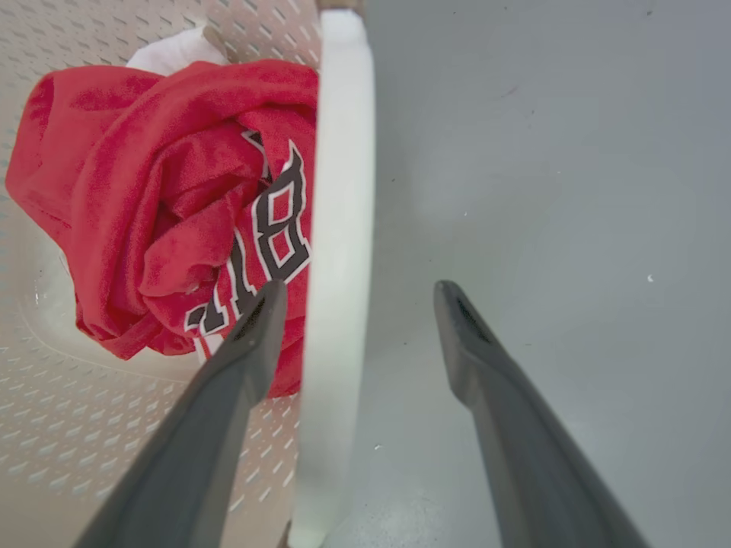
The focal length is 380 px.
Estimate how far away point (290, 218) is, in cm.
17.9
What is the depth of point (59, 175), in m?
0.182
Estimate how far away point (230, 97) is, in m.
0.171
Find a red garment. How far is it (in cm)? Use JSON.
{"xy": [143, 166], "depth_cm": 16.6}
